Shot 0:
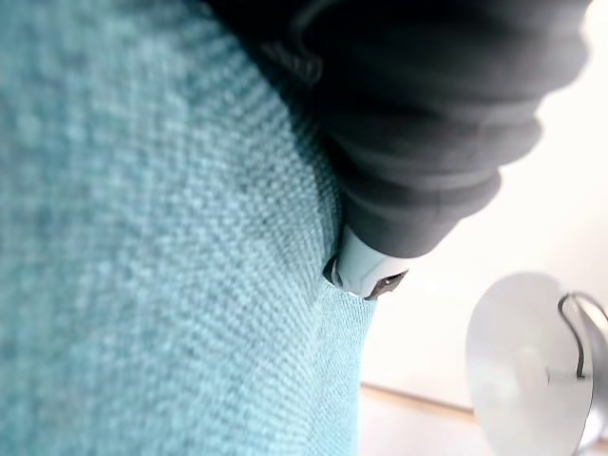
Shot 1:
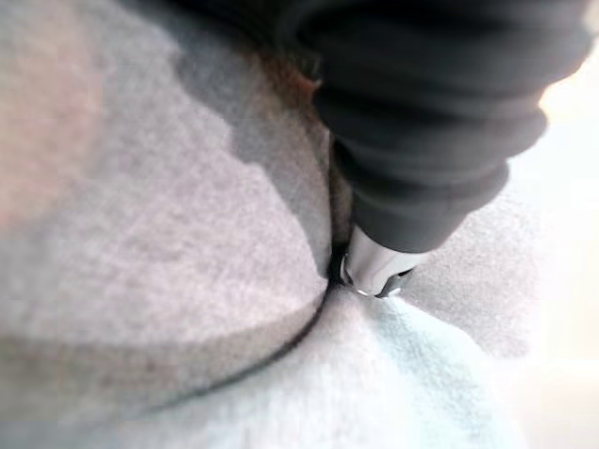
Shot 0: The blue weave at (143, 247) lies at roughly 5.4 centimeters from the camera.
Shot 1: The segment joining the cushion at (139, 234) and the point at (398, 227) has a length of 6.1 centimeters.
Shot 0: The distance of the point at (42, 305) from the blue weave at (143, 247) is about 1.6 centimeters.
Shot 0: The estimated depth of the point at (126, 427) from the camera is 4.9 centimeters.
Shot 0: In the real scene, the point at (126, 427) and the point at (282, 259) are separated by 4.7 centimeters, point to point.
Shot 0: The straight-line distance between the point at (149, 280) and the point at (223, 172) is 2.6 centimeters.
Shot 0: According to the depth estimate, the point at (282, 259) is 8.1 centimeters from the camera.
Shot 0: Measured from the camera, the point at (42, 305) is 4.2 centimeters away.
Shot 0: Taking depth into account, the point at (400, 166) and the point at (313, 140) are 2.4 centimeters apart.
